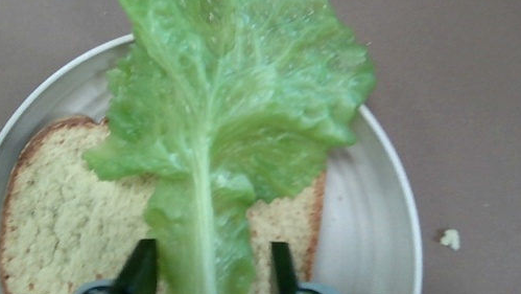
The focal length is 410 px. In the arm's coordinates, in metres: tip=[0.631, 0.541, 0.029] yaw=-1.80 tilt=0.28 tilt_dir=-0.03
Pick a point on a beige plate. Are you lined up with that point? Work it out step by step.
Beige plate: at (380, 226)
Spot straight below the gripper: (215, 264)
Gap right in the picture ≈ 0.073 m
Gap up in the picture ≈ 0.012 m
Picture right, in the arm's axes = (cos(yaw), sin(yaw)) = (cos(-1.80), sin(-1.80)) = (-0.227, -0.974)
Picture up, in the arm's axes = (-sin(yaw), cos(yaw)) = (0.974, -0.227)
Move = gap right * picture right + gap up * picture up = 0.073 * (-0.227, -0.974) + 0.012 * (0.974, -0.227) = (-0.005, -0.074) m
New position = tip + move = (0.631, 0.541) + (-0.005, -0.074) = (0.626, 0.467) m
Length of the move = sqrt((-0.005)^2 + (-0.074)^2) = 0.074 m
Lined up (within 0.02 m)? 0.074 >= 0.02, so no
